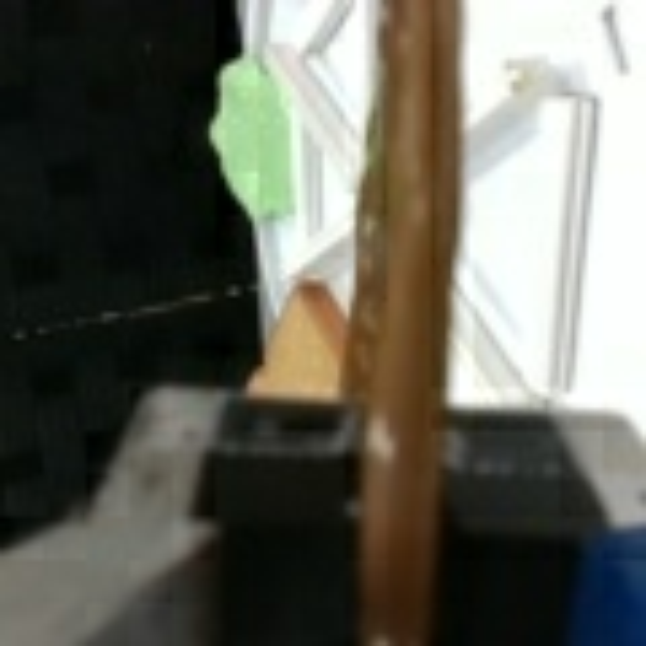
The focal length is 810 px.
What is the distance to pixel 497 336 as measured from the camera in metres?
0.24

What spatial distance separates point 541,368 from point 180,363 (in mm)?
584

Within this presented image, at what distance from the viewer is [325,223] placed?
0.35 meters

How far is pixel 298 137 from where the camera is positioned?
0.34 metres

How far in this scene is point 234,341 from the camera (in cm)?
78.6

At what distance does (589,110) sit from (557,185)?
1.9cm

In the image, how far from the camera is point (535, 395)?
0.764ft

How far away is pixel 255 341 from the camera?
0.80m

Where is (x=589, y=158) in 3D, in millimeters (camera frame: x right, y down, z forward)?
(60, -47, 205)

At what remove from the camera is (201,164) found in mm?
699

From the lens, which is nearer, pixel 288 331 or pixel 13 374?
pixel 288 331

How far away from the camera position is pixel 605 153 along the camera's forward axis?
0.658ft

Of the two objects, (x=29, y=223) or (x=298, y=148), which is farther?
(x=29, y=223)

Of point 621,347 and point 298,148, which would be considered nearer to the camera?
point 621,347

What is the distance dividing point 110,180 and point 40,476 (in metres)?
0.28

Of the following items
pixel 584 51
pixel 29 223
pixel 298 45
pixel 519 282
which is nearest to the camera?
pixel 584 51

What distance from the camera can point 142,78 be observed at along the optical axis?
2.114 ft

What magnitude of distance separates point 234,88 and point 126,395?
438 mm

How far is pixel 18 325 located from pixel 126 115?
19.6cm

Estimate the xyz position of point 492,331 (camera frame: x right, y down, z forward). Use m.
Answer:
(0.043, -0.005, 0.244)

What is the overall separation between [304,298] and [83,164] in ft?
1.24

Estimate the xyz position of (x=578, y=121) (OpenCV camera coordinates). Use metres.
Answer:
(0.056, -0.056, 0.202)

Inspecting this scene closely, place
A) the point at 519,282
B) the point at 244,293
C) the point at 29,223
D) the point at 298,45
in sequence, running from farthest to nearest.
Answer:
the point at 244,293
the point at 29,223
the point at 298,45
the point at 519,282
